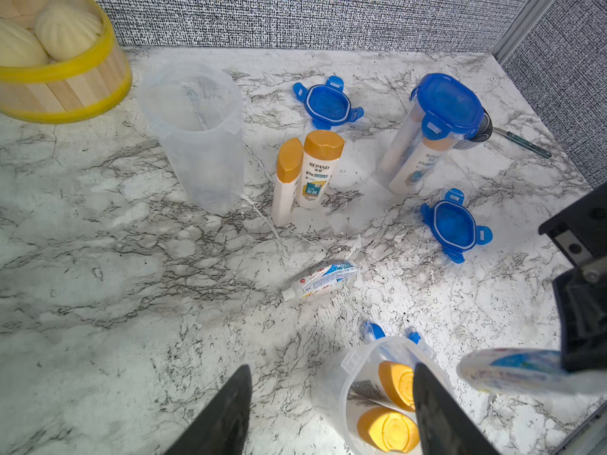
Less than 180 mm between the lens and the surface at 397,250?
No.

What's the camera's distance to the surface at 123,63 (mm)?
366 mm.

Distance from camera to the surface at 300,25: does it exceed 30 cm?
Yes.

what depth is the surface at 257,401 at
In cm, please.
25.7 cm.

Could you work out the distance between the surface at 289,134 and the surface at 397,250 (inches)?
9.2 in.

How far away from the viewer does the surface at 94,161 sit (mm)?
328 mm.

